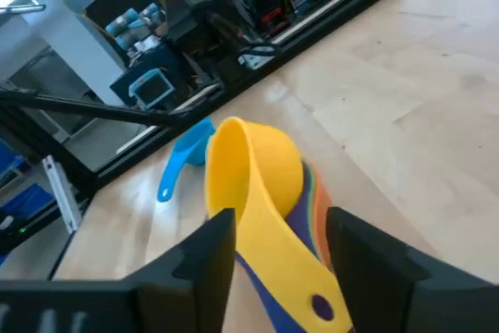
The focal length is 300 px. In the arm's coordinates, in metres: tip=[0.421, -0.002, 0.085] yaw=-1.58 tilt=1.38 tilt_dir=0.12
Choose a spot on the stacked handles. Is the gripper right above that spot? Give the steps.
Stacked handles: pixel (279, 264)
Where the gripper would land: (304, 250)
Error right in the picture ≈ -0.012 m
Error up in the picture ≈ 0.001 m
Picture right, in the arm's axes = (cos(yaw), sin(yaw)) = (cos(-1.58), sin(-1.58)) = (-0.009, -1.000)
Picture up, in the arm's axes = (-sin(yaw), cos(yaw)) = (1.000, -0.009)
Move = error right × picture right + error up × picture up = -0.012 × (-0.009, -1.000) + 0.001 × (1.000, -0.009) = (0.001, 0.012) m
Target = tip + move = (0.421, -0.002) + (0.001, 0.012) = (0.422, 0.010) m
Length of the move = √(0.001² + 0.012²) = 0.012 m
Lined up (within 0.02 m)? 0.012 < 0.02, so yes
